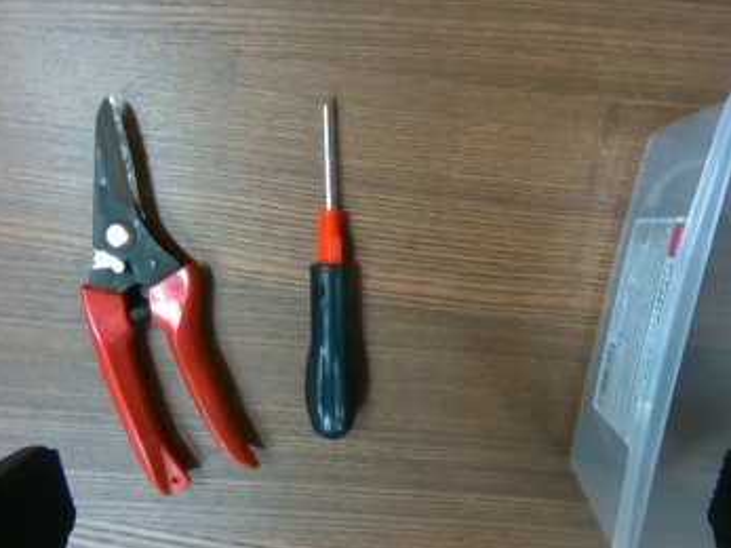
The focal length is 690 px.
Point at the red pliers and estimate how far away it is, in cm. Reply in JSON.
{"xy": [140, 287], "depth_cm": 29.7}
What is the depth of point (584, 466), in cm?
29.9
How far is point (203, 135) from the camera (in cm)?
30.2
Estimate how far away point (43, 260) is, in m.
0.305
